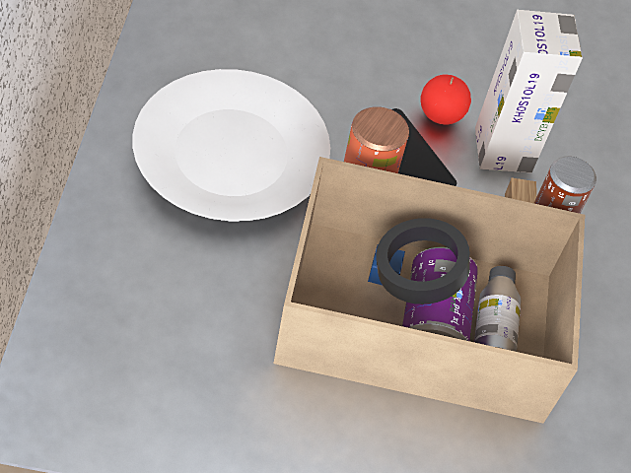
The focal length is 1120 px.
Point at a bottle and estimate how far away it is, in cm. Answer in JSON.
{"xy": [499, 310], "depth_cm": 123.0}
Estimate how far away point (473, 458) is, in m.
1.18
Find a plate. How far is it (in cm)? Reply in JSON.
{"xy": [230, 144], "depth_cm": 138.1}
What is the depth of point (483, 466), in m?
1.17
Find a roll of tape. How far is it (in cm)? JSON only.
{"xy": [424, 288], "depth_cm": 117.6}
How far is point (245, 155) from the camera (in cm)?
137.4
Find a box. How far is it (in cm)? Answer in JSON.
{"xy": [527, 90], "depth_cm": 129.2}
